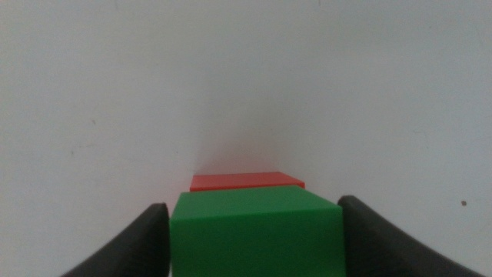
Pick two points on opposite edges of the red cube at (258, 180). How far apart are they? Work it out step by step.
Real span ≈ 6.0 cm
Endpoints: (191, 182), (298, 179)
Span in the image = √((298 − 191)² + (182 − 179)²) = 107 px
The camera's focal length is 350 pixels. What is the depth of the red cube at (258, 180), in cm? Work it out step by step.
Distance from the camera = focal length × real span ÷ span in the image = 350 × 6.0 ÷ 107 = 19.6 cm
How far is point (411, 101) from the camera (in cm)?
20.8
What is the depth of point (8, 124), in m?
0.183
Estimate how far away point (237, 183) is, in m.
0.177
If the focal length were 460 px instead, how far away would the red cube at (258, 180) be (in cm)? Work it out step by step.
Distance from the camera = focal length × real span ÷ span in the image = 460 × 6.0 ÷ 107 = 25.8 cm
